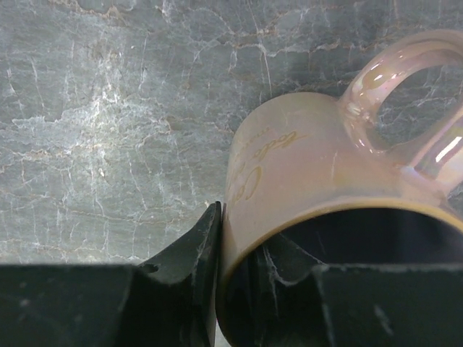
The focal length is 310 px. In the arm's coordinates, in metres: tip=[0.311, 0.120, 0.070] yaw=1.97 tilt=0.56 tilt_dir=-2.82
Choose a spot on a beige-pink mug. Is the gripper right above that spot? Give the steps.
Beige-pink mug: pixel (316, 166)
Spot straight below the gripper: (233, 209)
Gap right in the picture: about 0.028 m
Gap up in the picture: about 0.031 m
Picture right, in the arm's axes = (cos(yaw), sin(yaw)) = (cos(1.97), sin(1.97)) = (-0.389, 0.921)
Picture up, in the arm's axes = (-sin(yaw), cos(yaw)) = (-0.921, -0.389)
Move = gap right * picture right + gap up * picture up = 0.028 * (-0.389, 0.921) + 0.031 * (-0.921, -0.389) = (-0.039, 0.014) m
Goal = tip + move = (0.311, 0.120) + (-0.039, 0.014) = (0.272, 0.134) m
Length of the move = sqrt((-0.039)^2 + 0.014^2) = 0.041 m
Lined up (within 0.02 m)? 0.041 >= 0.02, so no
